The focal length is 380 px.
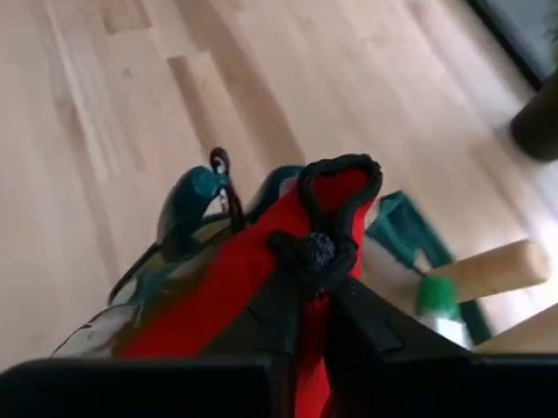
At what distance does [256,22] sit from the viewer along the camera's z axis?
0.411 m

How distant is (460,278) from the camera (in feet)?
0.482

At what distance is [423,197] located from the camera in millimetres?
363

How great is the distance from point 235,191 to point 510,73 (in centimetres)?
39.7

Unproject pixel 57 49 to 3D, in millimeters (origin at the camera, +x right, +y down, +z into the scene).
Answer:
(-203, -146, 339)

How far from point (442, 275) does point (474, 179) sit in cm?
27.9

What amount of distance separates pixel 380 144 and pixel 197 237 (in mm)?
273

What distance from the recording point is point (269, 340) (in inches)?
2.41

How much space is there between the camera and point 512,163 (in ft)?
1.342

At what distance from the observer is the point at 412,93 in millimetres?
419

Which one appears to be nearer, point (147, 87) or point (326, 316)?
point (326, 316)

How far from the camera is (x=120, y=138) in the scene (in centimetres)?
31.7

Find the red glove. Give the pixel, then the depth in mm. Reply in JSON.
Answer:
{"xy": [233, 285], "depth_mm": 115}

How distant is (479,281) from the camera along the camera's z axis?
143 millimetres

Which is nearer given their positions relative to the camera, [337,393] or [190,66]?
[337,393]

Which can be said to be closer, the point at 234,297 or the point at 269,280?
the point at 269,280

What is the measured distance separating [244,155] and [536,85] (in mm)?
380

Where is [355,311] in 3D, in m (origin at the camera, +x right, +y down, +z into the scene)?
(0.015, 0.020, 0.072)
